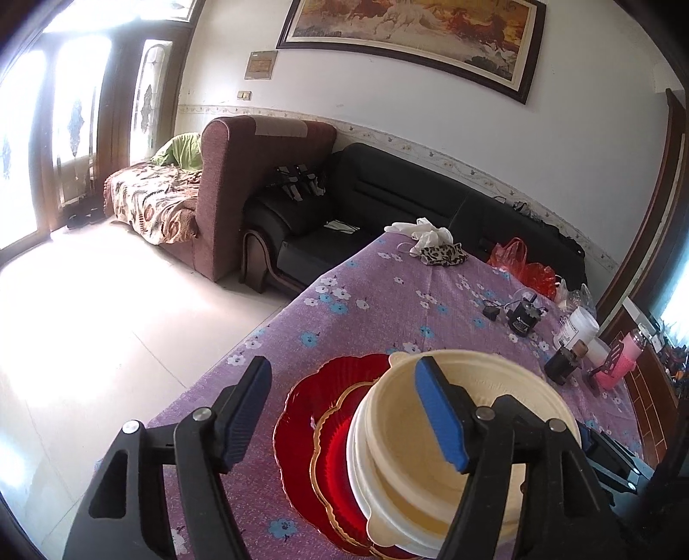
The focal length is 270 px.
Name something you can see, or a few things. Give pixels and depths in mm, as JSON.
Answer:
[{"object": "gold-rimmed red plate", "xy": [336, 465], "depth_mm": 151}, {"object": "larger red plate", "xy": [301, 400], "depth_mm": 208}]

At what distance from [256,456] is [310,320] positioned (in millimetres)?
188

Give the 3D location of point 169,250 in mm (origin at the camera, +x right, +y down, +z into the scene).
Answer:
(-1149, -259, 1451)

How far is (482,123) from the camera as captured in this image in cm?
126.9

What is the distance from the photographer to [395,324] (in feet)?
1.27

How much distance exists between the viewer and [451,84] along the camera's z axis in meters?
1.21

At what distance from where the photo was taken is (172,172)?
165.1 centimetres

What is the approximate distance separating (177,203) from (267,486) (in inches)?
61.47

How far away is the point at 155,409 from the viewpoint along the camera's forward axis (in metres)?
0.78

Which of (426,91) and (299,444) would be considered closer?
(299,444)

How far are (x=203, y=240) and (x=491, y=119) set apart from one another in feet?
6.15

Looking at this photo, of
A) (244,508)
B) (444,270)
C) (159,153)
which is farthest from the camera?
(159,153)

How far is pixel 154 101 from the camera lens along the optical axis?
169.0 centimetres

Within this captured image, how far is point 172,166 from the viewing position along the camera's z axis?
1.78 m

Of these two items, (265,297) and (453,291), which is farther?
(265,297)

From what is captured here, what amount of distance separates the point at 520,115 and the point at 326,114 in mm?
1375

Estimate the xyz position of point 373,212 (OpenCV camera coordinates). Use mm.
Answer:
(174, -462, 1511)

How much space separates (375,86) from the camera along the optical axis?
1413mm
